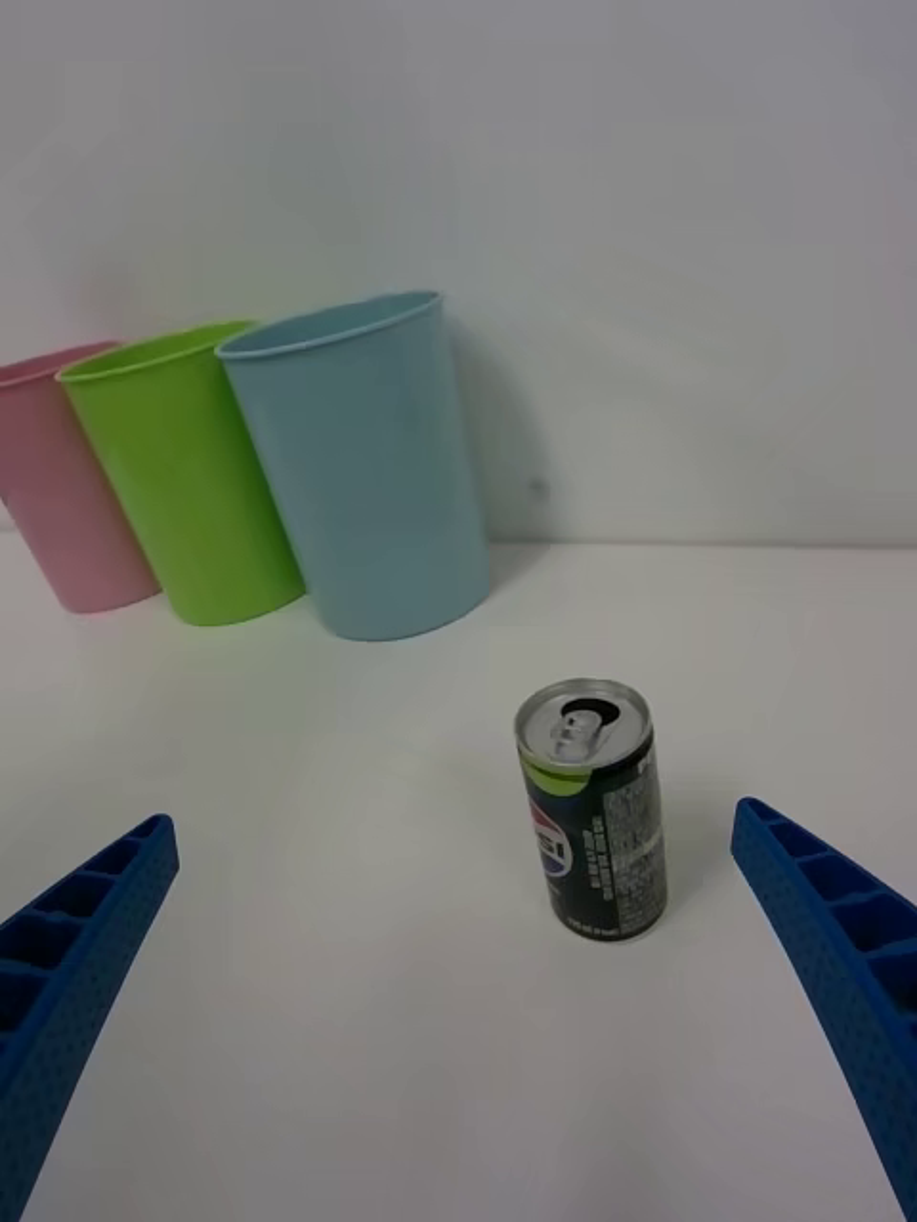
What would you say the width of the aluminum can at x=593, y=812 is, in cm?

4.9 centimetres.

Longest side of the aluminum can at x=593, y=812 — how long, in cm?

11.0 centimetres.

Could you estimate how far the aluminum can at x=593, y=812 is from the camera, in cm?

27.5 centimetres.

